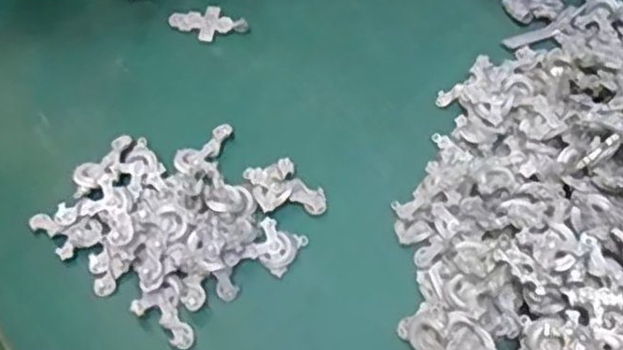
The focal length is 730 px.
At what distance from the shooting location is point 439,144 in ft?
1.52

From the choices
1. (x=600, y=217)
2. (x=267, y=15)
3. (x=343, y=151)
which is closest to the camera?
(x=600, y=217)

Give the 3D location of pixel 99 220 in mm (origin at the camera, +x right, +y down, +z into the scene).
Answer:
(-128, 27, 447)

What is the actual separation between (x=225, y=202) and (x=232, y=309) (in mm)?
61

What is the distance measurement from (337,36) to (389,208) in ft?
0.47

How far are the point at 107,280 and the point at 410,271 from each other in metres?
0.17

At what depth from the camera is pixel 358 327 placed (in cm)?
41.1

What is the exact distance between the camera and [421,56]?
0.51 metres

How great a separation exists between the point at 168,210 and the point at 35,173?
4.44 inches

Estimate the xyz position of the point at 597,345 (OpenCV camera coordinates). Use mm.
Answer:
(129, 77, 337)

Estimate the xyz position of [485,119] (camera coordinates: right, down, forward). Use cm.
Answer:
(11.0, -3.6, 46.0)

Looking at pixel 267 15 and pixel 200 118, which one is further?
pixel 267 15

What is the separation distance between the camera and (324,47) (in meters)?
0.51

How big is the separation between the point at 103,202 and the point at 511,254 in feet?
0.79

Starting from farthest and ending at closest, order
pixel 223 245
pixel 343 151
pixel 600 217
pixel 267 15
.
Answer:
pixel 267 15
pixel 343 151
pixel 223 245
pixel 600 217

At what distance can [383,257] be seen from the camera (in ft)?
1.42

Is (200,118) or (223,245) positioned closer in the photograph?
(223,245)

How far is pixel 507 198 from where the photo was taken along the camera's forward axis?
0.41 m

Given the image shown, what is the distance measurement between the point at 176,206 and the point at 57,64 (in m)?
0.17

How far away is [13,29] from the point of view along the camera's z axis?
0.53m

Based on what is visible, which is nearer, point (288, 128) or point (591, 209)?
point (591, 209)

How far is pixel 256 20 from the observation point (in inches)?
20.88

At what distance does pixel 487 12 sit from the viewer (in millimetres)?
521
